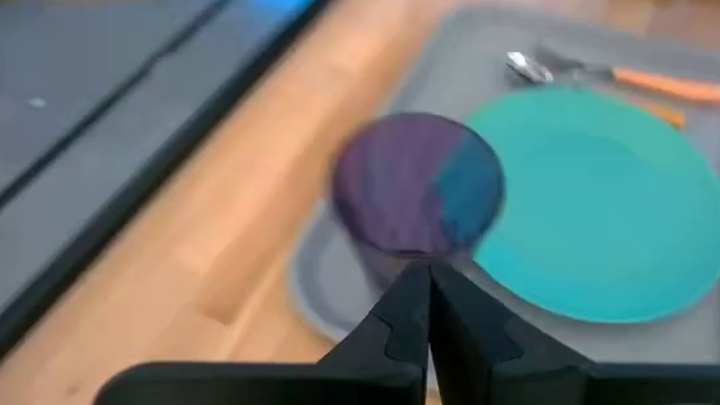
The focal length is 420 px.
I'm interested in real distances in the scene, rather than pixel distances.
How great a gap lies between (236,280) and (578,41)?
1.579ft

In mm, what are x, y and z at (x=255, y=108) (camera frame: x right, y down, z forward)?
(-115, -104, 477)

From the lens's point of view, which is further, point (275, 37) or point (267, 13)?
point (267, 13)

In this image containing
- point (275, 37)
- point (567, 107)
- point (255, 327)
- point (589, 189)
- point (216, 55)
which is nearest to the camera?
point (255, 327)

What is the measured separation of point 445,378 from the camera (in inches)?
3.27

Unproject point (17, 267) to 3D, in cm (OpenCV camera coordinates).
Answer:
(-109.5, 20.9, 139.6)

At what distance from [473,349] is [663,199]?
40.6 centimetres

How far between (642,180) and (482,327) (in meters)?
0.406

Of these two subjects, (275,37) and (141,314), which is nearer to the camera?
(141,314)

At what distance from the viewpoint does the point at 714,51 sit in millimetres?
480

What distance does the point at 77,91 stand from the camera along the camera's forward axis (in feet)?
6.032

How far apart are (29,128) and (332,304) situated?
6.354 ft

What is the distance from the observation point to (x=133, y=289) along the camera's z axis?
365mm

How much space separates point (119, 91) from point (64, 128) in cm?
25.3

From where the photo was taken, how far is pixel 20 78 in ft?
6.244

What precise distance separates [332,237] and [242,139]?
157 millimetres

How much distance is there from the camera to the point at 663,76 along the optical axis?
46.8 cm

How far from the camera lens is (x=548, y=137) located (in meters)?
0.417

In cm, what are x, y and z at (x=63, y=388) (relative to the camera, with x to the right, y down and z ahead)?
(-22.2, 14.0, 32.3)

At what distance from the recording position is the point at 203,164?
1.434ft

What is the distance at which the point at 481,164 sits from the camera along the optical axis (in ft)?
0.752

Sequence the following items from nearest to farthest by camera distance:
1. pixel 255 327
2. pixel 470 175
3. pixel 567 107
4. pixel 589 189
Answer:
pixel 470 175 < pixel 255 327 < pixel 589 189 < pixel 567 107

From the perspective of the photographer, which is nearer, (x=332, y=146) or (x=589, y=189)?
(x=589, y=189)
